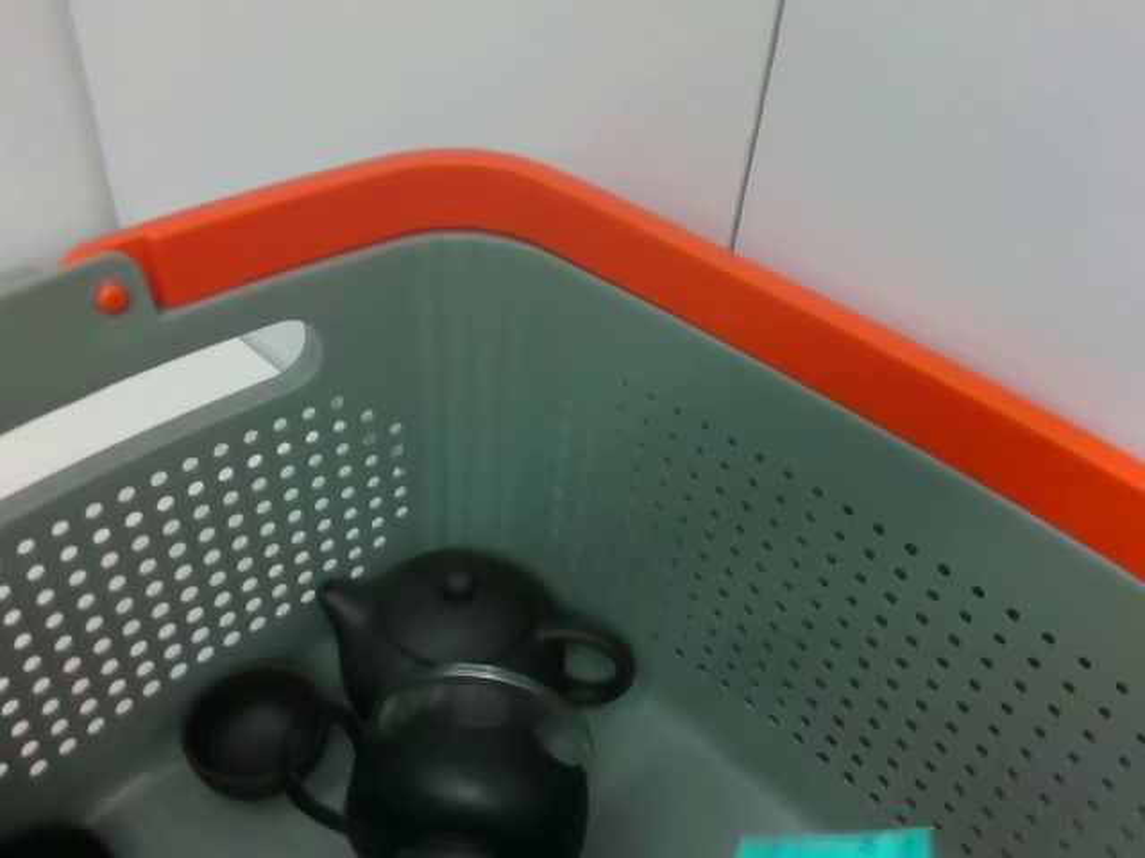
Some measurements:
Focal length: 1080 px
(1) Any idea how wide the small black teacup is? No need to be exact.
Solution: Around 49 mm.
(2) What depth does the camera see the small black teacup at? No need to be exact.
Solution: Around 387 mm.
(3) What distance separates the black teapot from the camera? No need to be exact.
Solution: Around 379 mm.
